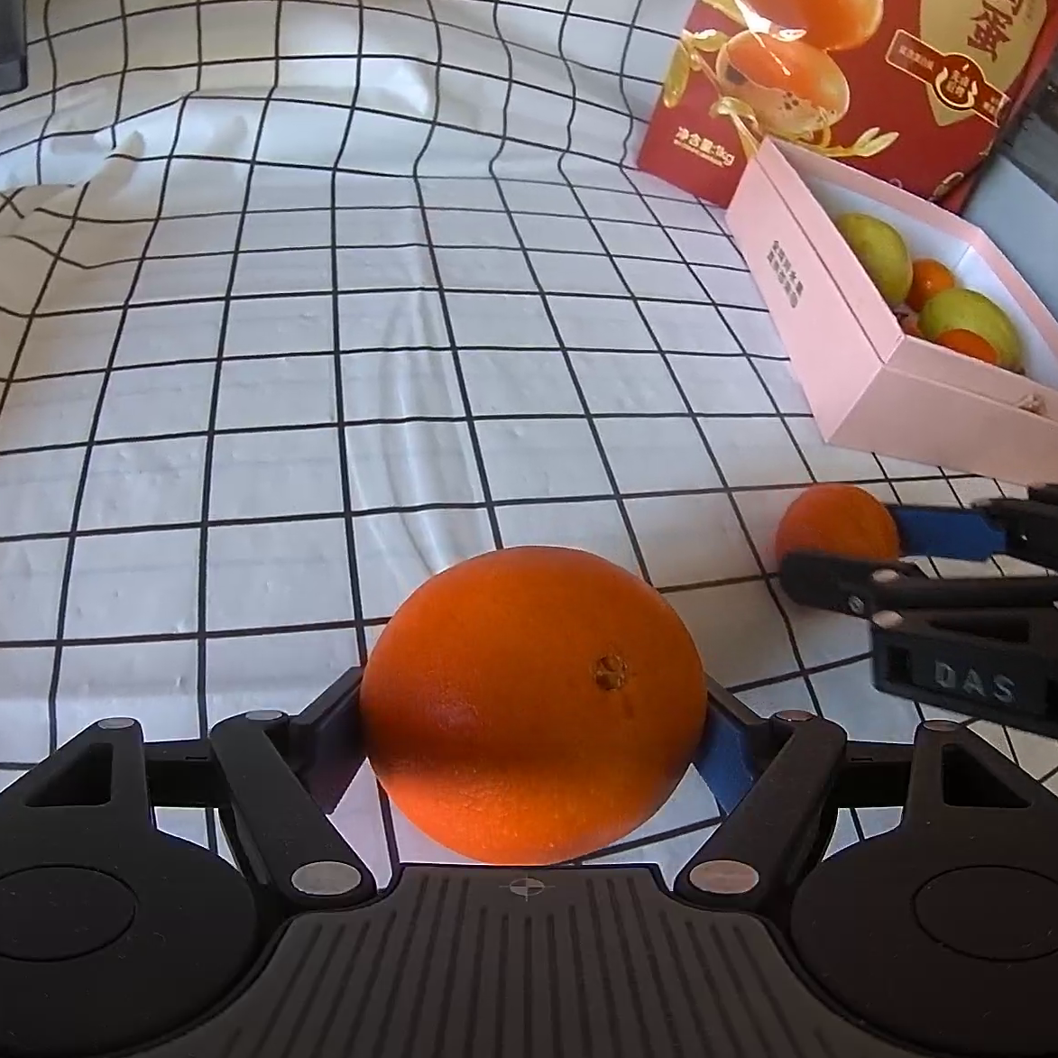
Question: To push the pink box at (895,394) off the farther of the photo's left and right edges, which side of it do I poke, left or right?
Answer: right

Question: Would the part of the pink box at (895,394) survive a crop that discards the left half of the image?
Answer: yes

